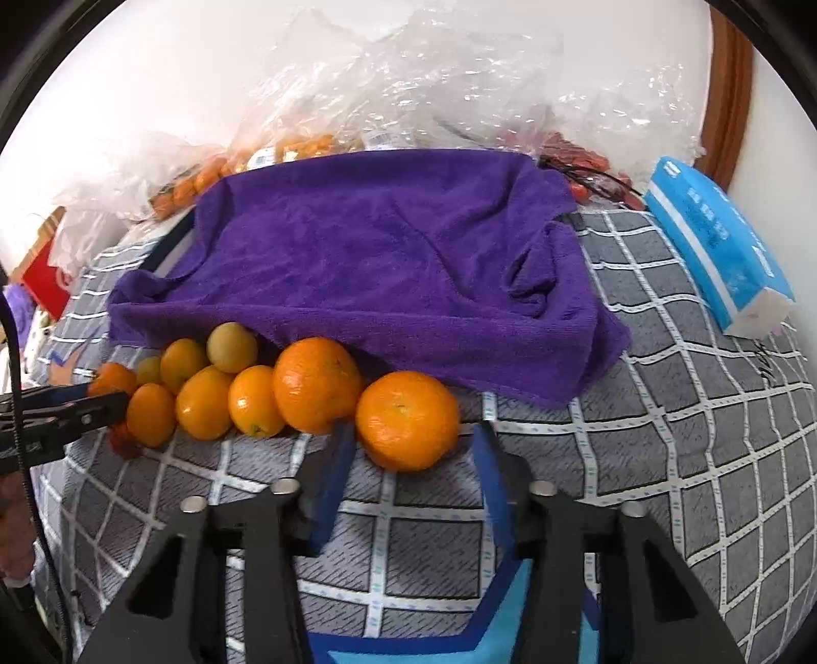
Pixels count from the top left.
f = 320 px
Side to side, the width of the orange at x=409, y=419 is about 39 mm.
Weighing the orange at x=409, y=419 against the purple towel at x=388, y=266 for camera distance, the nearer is the orange.
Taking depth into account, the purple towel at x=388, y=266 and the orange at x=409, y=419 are 115 mm apart.
